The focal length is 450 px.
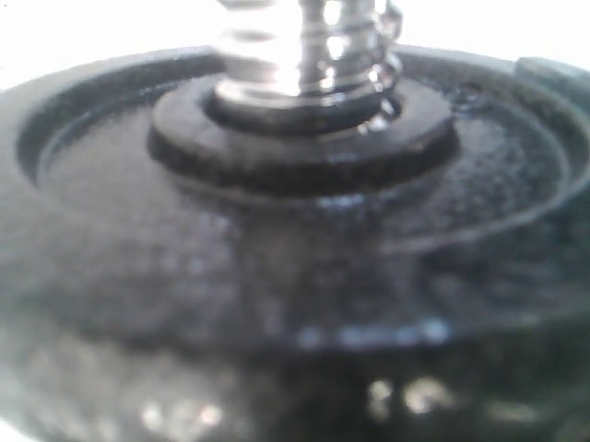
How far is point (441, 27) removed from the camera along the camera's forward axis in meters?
0.27

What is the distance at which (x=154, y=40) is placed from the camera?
208mm

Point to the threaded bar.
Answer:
(295, 45)

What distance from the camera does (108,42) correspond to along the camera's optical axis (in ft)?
0.65

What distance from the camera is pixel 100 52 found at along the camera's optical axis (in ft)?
0.65

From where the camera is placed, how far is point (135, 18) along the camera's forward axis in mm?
206

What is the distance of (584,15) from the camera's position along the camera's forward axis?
31.0 cm

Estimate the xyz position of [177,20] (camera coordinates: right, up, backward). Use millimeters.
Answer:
(-54, 84, -213)

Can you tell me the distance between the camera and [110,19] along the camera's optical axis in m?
0.20

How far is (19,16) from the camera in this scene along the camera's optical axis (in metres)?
0.19

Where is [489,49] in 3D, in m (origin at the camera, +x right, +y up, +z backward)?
(0.119, 0.093, -0.280)
